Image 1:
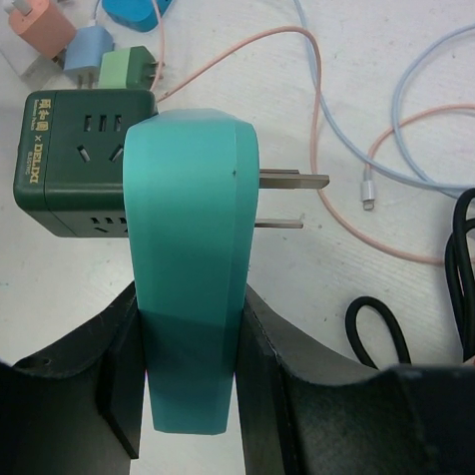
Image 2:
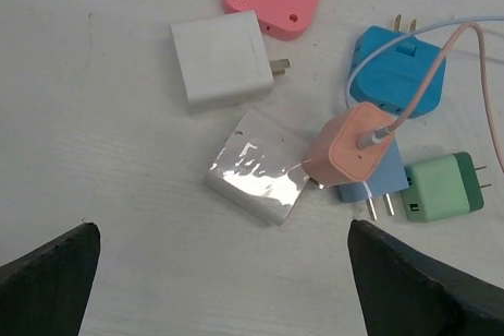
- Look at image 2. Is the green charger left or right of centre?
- right
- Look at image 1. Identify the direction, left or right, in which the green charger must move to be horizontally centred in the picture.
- right
